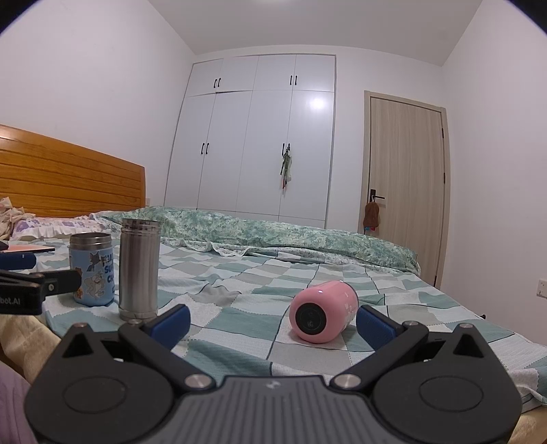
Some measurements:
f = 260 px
### Which is closest to the camera between the pink cup and the green quilt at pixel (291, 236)?
the pink cup

### Length of the straight line joining the pink cup at pixel (321, 313) and the checked bedspread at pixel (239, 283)?
32.3cm

### Compute the depth of the checked bedspread in camera coordinates.
61.1cm

### What gripper opening do I need for the pink cup?
7.7cm

